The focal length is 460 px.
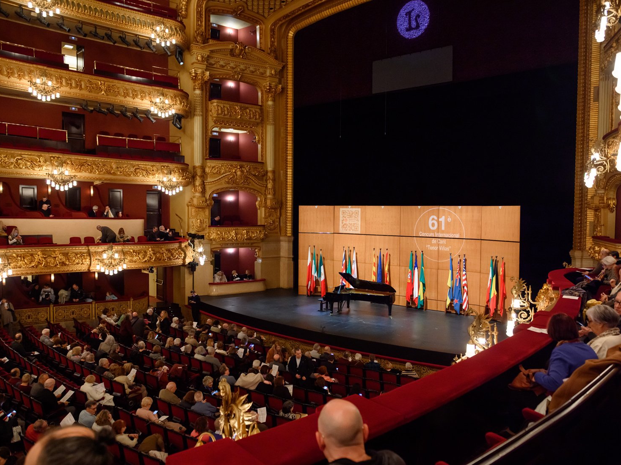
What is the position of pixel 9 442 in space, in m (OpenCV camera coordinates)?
(-3.96, 2.77, 6.01)

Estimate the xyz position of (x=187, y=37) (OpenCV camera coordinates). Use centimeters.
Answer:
(-500, -790, 1858)

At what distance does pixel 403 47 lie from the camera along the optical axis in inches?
665

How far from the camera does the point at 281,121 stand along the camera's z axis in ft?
68.7

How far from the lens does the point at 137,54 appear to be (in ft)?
61.8

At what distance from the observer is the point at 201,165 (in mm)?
18618

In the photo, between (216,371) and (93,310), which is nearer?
(216,371)

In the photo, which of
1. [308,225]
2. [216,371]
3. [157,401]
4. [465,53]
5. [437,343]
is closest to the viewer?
[157,401]

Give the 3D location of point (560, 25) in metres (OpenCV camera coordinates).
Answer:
(7.31, -6.07, 13.54)

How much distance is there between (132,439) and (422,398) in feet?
14.9

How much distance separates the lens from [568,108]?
533 inches

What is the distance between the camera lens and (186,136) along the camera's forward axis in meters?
19.0

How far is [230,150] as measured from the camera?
21.5 m

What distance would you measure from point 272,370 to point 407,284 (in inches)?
385

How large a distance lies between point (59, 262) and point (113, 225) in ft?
10.7

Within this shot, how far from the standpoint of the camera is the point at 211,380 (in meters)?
7.31

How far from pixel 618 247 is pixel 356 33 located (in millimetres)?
12592

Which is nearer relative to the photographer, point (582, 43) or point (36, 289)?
point (582, 43)

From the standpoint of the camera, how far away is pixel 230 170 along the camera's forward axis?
19.3m

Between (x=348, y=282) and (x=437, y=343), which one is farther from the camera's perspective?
(x=348, y=282)

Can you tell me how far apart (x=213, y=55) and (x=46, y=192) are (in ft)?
27.6

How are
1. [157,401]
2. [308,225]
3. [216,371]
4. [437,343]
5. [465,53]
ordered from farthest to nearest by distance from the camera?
[308,225] > [465,53] > [437,343] > [216,371] > [157,401]

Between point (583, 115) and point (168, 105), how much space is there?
13.9 metres
